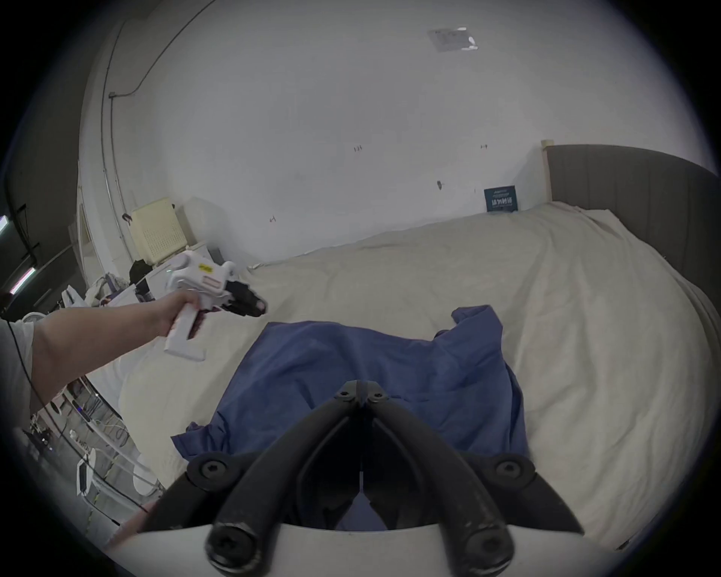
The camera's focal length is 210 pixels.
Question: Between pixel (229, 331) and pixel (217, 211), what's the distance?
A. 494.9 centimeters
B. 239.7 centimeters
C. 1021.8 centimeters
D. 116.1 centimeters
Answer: D

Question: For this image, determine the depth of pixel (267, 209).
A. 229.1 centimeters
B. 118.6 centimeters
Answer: B

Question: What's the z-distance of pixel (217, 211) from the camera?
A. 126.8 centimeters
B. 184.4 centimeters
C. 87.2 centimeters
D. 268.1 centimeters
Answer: A

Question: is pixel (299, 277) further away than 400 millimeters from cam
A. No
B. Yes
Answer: B

